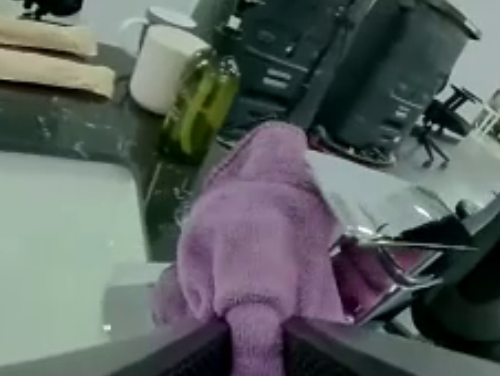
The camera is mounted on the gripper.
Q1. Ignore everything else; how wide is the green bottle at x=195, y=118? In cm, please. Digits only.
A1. 5.6

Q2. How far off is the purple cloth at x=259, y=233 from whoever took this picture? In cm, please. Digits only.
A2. 11.6

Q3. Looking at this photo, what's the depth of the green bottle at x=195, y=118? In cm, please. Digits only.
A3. 33.9

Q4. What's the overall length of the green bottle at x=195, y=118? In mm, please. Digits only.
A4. 161

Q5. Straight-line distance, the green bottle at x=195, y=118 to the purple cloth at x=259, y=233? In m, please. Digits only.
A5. 0.241

